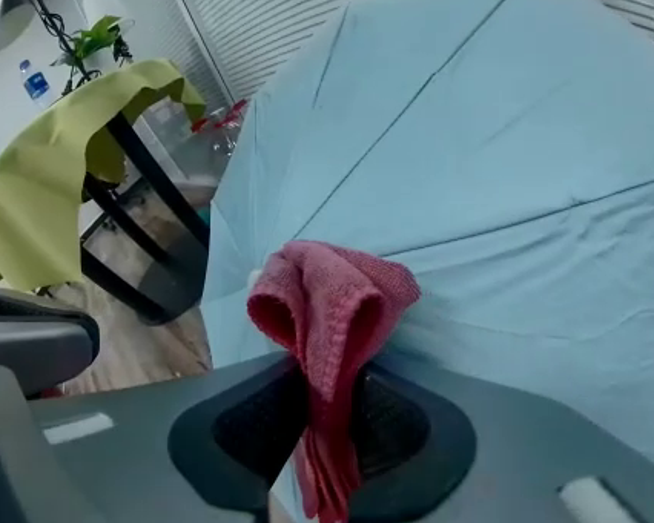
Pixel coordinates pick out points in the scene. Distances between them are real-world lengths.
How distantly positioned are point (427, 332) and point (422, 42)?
20.5 cm

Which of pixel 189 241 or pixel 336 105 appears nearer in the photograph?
pixel 336 105

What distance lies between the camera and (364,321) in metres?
0.081

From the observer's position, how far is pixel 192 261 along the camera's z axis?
3.392ft

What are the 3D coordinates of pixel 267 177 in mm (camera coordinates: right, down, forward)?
(-56, -78, 204)

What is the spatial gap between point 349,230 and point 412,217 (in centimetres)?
3.7

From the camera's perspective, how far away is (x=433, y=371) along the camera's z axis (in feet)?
0.257

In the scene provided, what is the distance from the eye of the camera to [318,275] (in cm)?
9.3

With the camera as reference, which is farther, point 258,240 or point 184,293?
point 184,293

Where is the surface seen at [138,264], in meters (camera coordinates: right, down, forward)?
(-1.151, 0.050, 1.207)

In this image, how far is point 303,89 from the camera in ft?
0.673

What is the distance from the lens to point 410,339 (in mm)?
114

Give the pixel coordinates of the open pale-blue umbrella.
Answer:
(558, 141)

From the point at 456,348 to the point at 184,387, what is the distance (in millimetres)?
114

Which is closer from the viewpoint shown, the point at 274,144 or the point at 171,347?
the point at 274,144

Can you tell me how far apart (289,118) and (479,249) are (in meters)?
0.209

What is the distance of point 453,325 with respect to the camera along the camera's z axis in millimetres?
104

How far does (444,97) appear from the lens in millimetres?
113

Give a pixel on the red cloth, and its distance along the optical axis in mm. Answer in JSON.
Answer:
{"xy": [332, 295], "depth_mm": 84}
